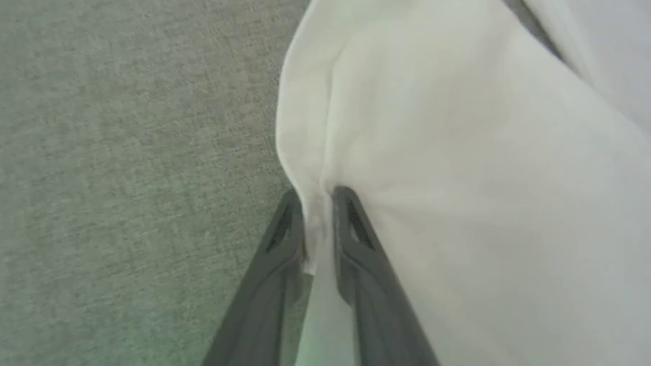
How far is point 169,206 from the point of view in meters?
0.109

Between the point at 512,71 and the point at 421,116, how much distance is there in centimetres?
3.8

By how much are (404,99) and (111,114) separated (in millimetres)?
94

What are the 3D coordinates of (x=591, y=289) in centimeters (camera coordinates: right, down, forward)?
(8.7, 3.5, 11.5)

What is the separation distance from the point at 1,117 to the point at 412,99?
0.438 feet

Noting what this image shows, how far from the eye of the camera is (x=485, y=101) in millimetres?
118

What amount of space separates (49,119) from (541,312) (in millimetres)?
169

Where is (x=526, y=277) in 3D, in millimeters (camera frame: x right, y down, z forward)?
(65, 30, 115)

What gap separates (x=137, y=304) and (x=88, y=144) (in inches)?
2.03

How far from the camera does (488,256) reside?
11.5 centimetres

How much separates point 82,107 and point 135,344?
75 millimetres

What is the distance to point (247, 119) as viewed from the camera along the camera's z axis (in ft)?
0.368

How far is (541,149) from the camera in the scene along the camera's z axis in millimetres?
119

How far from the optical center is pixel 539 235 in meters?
0.116

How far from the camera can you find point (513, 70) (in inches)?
4.62

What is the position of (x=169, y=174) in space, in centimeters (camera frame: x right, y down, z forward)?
(-4.8, -0.3, 11.0)

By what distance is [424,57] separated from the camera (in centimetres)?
11.4

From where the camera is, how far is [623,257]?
0.382ft
